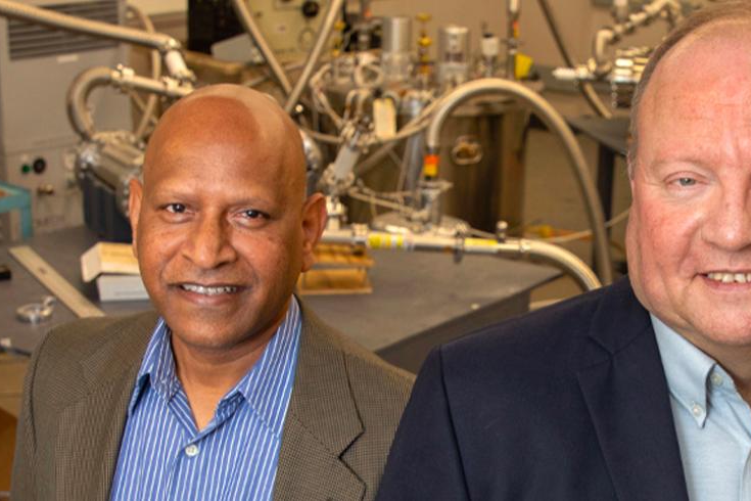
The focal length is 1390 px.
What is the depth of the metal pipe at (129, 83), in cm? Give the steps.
Opposite edges: (76, 135), (189, 83)
Physical span ~ 26.6 cm
Span in pixels = sqrt((189 - 76)**2 + (135 - 83)**2) = 124 px
Distance from the camera = focal length * physical span / span in pixels = 1390 * 26.6 / 124 = 298.2 cm
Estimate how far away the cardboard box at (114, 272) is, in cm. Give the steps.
Opposite edges: (80, 272), (139, 272)
Physical span ~ 10.9 cm
Span in pixels = 139 - 80 = 59 px
Distance from the camera = focal length * physical span / span in pixels = 1390 * 10.9 / 59 = 256.8 cm
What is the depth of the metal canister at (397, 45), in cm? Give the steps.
Opposite edges: (395, 16), (395, 83)
Physical span ~ 20.4 cm
Span in pixels = 83 - 16 = 67 px
Distance from the camera = focal length * physical span / span in pixels = 1390 * 20.4 / 67 = 423.2 cm
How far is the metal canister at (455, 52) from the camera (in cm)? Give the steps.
Opposite edges: (453, 25), (450, 87)
Physical span ~ 19.1 cm
Span in pixels = sqrt((453 - 450)**2 + (87 - 25)**2) = 62 px
Distance from the camera = focal length * physical span / span in pixels = 1390 * 19.1 / 62 = 428.2 cm
